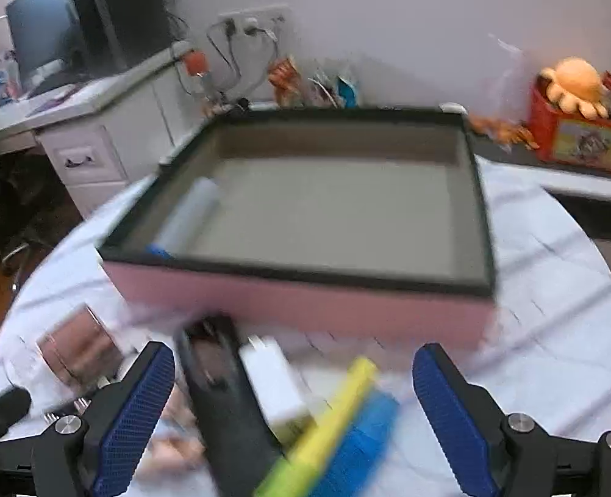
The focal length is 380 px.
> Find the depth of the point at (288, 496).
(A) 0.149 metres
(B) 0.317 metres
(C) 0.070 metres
A
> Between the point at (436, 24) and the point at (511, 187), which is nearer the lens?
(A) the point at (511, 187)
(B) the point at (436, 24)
A
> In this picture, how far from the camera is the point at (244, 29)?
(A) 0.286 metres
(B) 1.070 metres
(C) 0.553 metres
B
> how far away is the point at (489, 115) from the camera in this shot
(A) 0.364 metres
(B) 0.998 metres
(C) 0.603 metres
B
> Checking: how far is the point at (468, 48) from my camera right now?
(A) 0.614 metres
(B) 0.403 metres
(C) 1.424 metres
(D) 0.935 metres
D
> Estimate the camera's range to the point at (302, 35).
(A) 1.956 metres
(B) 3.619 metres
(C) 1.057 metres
C
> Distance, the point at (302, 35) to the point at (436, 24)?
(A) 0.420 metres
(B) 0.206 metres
A
